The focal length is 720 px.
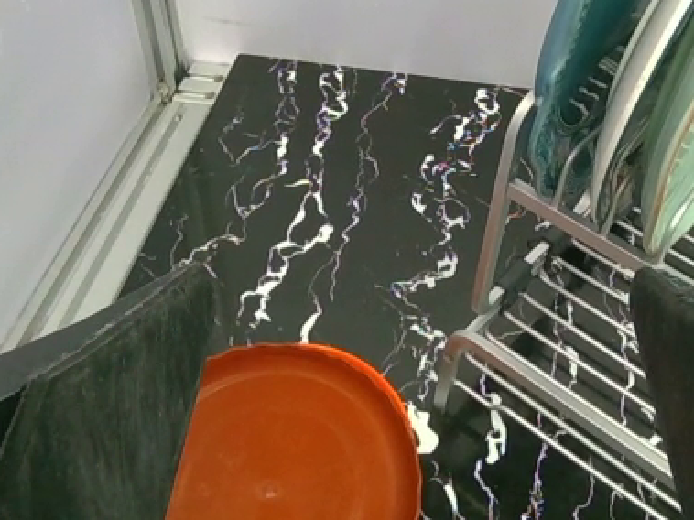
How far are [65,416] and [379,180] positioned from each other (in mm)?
565

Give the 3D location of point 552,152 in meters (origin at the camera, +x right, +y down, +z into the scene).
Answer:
(0.093, -0.049, 0.315)

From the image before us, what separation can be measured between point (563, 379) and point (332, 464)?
17.9 centimetres

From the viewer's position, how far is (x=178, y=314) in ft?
0.439

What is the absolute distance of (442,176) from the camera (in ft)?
2.140

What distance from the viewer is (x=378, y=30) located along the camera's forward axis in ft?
2.369

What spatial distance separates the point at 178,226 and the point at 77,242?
3.58 inches

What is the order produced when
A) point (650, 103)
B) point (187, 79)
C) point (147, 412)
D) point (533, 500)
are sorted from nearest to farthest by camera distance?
point (147, 412), point (650, 103), point (533, 500), point (187, 79)

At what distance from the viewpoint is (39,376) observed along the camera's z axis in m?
0.093

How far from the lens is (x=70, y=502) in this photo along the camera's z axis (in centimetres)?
9.7

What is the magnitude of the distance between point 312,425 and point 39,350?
1.233ft

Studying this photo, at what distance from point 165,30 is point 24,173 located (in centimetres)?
24.4

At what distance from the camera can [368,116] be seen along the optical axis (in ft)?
2.330

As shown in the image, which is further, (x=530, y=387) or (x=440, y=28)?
(x=440, y=28)

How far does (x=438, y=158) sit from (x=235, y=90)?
0.736 ft

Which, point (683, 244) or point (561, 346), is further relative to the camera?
point (683, 244)

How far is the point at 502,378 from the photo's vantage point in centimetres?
50.8

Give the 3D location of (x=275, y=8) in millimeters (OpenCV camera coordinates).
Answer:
(-73, -258, 724)

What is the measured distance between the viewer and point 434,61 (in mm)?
739

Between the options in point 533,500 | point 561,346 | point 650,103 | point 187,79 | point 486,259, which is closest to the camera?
point 650,103

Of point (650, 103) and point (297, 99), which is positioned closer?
point (650, 103)

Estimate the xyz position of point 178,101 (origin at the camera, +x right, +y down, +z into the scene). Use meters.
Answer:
(-0.174, -0.166, 0.757)

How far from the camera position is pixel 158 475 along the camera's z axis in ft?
0.417
